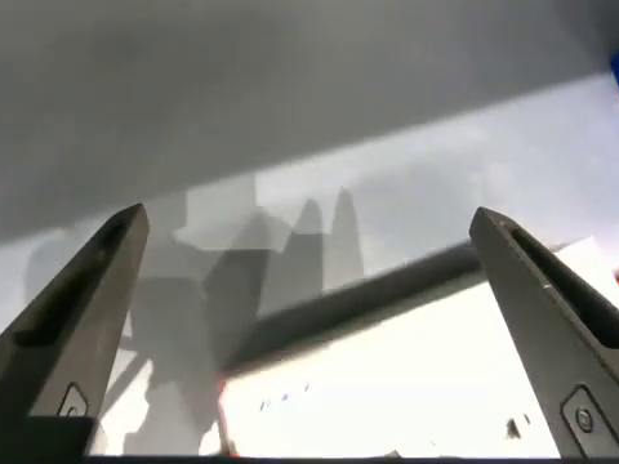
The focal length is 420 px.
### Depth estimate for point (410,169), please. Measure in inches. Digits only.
10.7

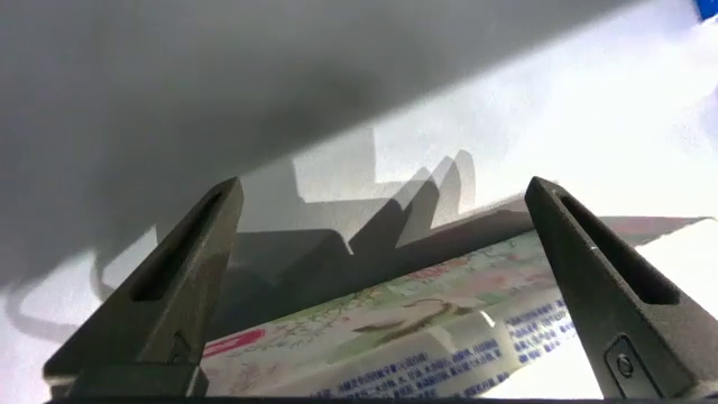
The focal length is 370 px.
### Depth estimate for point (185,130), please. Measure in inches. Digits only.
5.5

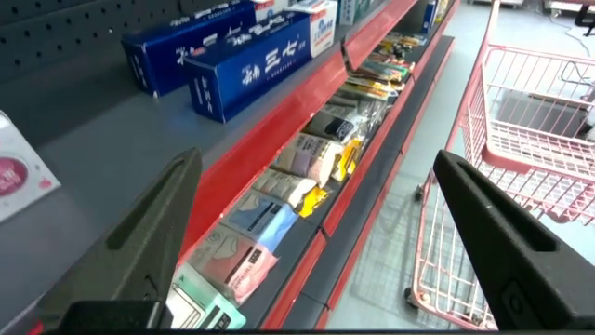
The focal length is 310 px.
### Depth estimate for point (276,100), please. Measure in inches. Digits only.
12.3

